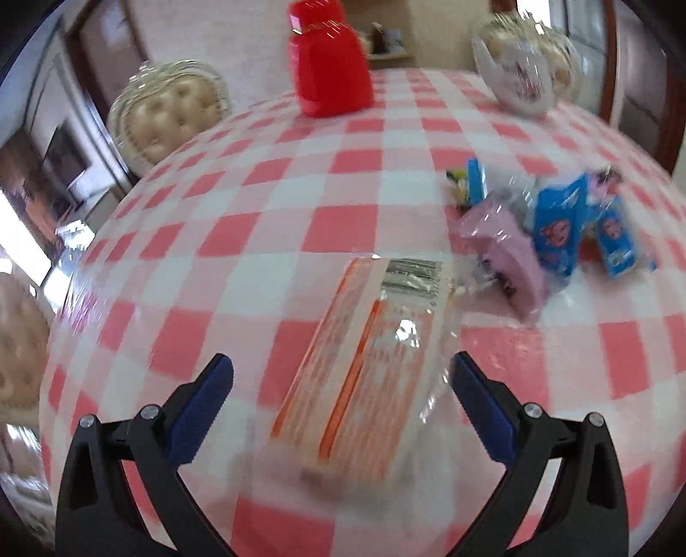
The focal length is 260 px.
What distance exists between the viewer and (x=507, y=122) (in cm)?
29.3

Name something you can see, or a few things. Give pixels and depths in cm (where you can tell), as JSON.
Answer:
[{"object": "red thermos jug", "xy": [328, 64], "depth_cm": 31.6}, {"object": "white flowered teapot", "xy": [521, 69]}, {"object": "orange-and-clear snack packet", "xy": [365, 369]}, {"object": "pink packet", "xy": [510, 262]}]

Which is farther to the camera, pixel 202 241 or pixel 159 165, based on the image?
pixel 159 165

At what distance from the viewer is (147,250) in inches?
9.39

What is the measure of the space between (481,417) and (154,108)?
117.4cm

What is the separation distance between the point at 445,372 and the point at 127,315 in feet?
0.854

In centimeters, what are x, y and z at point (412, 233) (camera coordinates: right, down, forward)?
(4.9, -3.4, 18.0)

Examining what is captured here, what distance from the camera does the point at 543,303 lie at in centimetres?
12.9

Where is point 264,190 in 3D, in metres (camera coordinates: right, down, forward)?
(-0.079, -0.093, 0.252)

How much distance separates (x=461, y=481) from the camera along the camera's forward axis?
0.086 metres

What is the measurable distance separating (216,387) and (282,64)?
4.089 ft

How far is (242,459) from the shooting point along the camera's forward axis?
108mm

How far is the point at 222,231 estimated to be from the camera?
8.80 inches

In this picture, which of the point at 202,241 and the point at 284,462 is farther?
the point at 202,241

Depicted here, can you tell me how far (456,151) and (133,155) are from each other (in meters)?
1.024

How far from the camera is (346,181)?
234 millimetres

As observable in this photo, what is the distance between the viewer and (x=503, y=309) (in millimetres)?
133

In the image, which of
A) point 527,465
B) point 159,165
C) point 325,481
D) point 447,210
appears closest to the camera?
point 527,465
